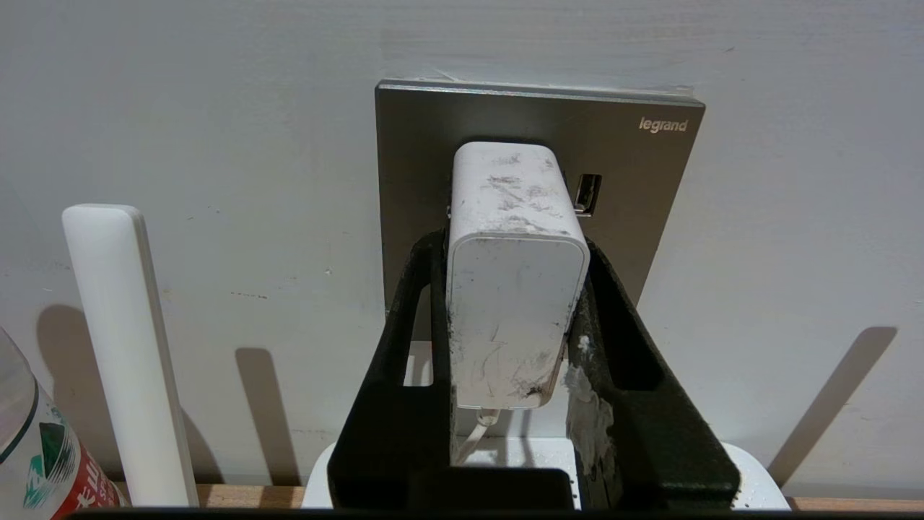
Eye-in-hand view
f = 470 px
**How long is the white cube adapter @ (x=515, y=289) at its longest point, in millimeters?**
Somewhere around 72 mm.

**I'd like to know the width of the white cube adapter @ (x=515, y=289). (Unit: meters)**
I'd estimate 0.03 m.

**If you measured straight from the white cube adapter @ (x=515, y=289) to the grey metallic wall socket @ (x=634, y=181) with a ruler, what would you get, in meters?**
It comes to 0.06 m.

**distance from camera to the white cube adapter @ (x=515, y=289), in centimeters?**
10 cm or so.

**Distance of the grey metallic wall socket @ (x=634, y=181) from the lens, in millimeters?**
It's roughly 143 mm from the lens.

